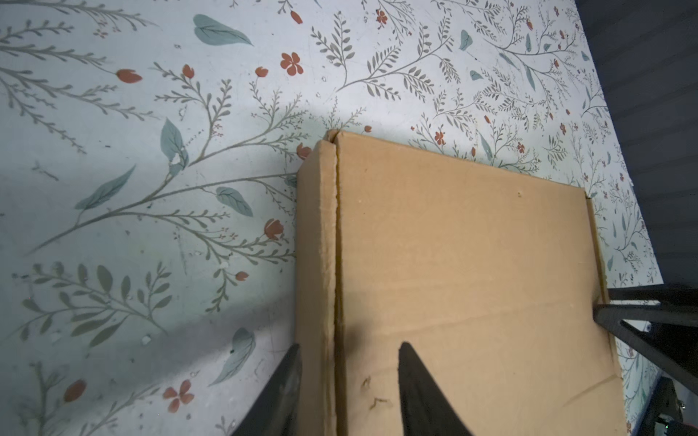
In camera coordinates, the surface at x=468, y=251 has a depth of 15.2cm.
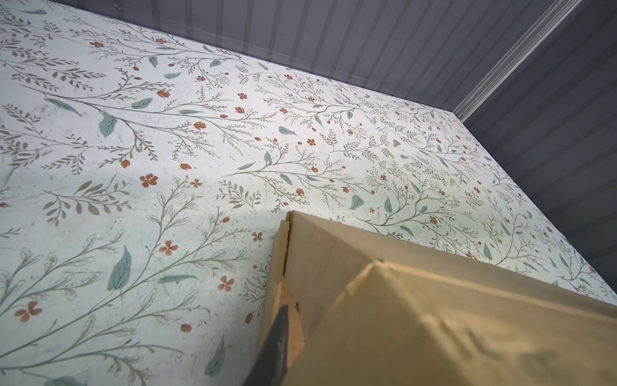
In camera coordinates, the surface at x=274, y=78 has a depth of 45.2cm.
